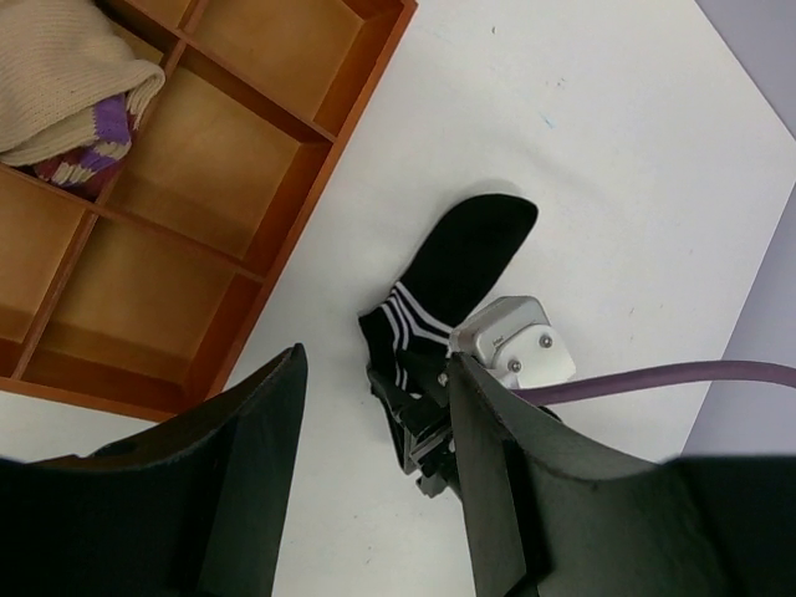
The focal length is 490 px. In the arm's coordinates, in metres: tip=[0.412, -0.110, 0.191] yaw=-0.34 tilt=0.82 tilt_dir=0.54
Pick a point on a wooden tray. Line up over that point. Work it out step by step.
Wooden tray: pixel (133, 291)
Where the gripper would land: (246, 277)
Error right in the picture: about -0.049 m
Error up in the picture: about -0.011 m
Picture right, in the arm's axes = (cos(yaw), sin(yaw)) = (cos(-0.34), sin(-0.34)) = (0.943, -0.333)
Picture up, in the arm's axes = (-sin(yaw), cos(yaw)) = (0.333, 0.943)
Move = error right * picture right + error up * picture up = -0.049 * (0.943, -0.333) + (-0.011) * (0.333, 0.943) = (-0.050, 0.006) m
Goal = tip + move = (0.412, -0.110) + (-0.050, 0.006) = (0.362, -0.104) m
Length of the move = sqrt((-0.050)^2 + 0.006^2) = 0.050 m
Already lined up (within 0.02 m)? 0.050 >= 0.02, so no
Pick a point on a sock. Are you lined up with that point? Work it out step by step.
Sock: pixel (468, 249)
Where the gripper would land: (246, 277)
Error right in the picture: about 0.184 m
Error up in the picture: about -0.008 m (measured parallel to the ground, though from here the point appears above the landing spot)
Picture right, in the arm's axes = (cos(yaw), sin(yaw)) = (cos(-0.34), sin(-0.34)) = (0.943, -0.333)
Picture up, in the arm's axes = (-sin(yaw), cos(yaw)) = (0.333, 0.943)
Move = error right * picture right + error up * picture up = 0.184 * (0.943, -0.333) + (-0.008) * (0.333, 0.943) = (0.171, -0.069) m
Goal = tip + move = (0.412, -0.110) + (0.171, -0.069) = (0.583, -0.179) m
Length of the move = sqrt(0.171^2 + (-0.069)^2) = 0.184 m
Lined up (within 0.02 m)? 0.184 >= 0.02, so no
